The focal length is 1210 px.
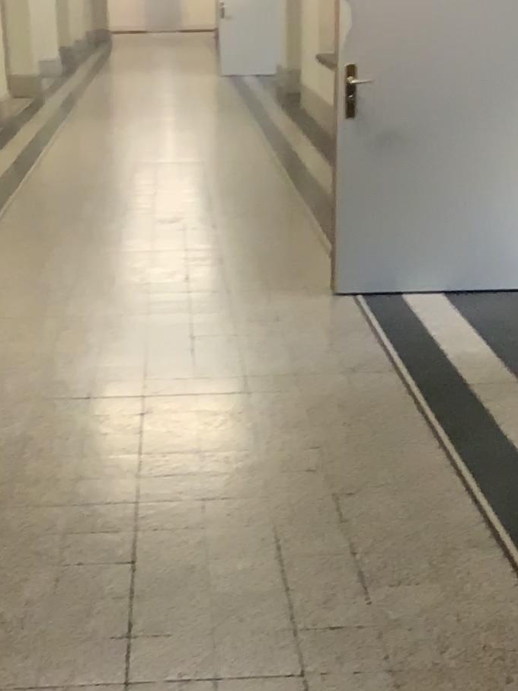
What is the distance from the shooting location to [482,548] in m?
3.29

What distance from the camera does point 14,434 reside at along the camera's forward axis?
414 cm

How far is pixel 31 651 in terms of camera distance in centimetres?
279

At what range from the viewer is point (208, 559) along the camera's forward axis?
3.24 meters

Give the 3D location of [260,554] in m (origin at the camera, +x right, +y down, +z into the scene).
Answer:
(0.00, 0.57, 3.27)

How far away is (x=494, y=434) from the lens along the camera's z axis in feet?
13.4

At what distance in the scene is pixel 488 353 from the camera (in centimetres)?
497

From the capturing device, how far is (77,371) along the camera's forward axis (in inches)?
188

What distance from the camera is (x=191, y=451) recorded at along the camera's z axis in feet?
13.1

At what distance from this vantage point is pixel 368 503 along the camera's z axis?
358cm
